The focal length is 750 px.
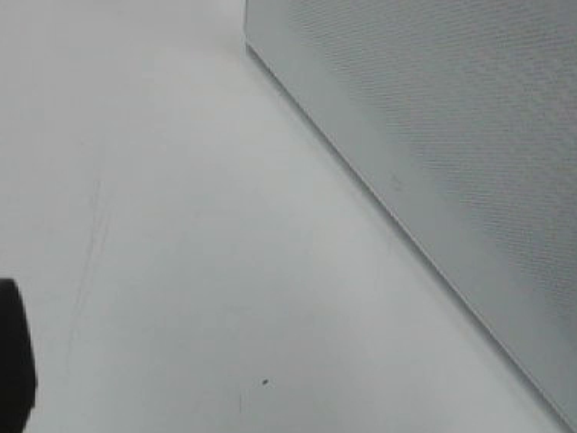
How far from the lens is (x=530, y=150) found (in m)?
0.275

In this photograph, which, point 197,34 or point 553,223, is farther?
point 197,34

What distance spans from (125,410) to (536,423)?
17.1cm

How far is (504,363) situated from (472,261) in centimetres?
4.7

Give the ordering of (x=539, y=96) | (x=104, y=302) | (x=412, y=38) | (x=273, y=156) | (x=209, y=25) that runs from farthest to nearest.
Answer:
(x=209, y=25), (x=273, y=156), (x=104, y=302), (x=412, y=38), (x=539, y=96)

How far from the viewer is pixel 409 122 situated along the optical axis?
33.7 cm

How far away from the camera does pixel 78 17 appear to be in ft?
1.558

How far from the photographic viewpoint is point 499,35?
10.38 inches

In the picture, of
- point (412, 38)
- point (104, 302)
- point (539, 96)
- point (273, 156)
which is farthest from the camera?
point (273, 156)

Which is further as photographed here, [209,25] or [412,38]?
[209,25]

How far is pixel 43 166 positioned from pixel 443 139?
209 millimetres

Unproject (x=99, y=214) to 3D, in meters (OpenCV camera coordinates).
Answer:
(-0.093, -0.002, 0.383)

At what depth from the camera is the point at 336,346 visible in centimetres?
34.4

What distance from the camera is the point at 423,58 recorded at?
0.308m

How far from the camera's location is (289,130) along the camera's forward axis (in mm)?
423

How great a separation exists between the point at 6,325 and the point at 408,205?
0.277m

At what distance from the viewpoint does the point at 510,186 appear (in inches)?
11.54

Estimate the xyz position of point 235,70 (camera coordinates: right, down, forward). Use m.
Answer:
(-0.032, -0.088, 0.451)

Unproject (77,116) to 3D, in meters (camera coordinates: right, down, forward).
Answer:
(-0.117, -0.056, 0.423)

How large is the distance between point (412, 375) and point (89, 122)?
220mm

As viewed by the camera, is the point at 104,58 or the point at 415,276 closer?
the point at 415,276

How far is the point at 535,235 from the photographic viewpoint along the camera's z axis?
29.2 centimetres

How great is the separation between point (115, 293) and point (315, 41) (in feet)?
0.520
